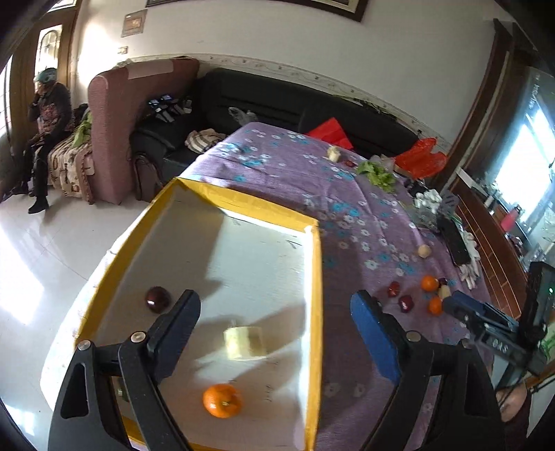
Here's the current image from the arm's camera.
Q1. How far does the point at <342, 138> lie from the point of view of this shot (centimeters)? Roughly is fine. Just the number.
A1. 104

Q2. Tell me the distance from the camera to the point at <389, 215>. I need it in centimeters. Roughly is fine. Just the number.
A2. 47

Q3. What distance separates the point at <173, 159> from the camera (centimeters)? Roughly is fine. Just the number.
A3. 101

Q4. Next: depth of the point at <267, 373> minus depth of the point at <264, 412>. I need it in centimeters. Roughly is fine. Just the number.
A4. 3

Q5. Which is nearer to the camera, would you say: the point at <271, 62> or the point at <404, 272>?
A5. point at <404, 272>

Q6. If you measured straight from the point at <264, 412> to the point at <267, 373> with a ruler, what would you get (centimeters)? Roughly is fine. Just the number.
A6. 4

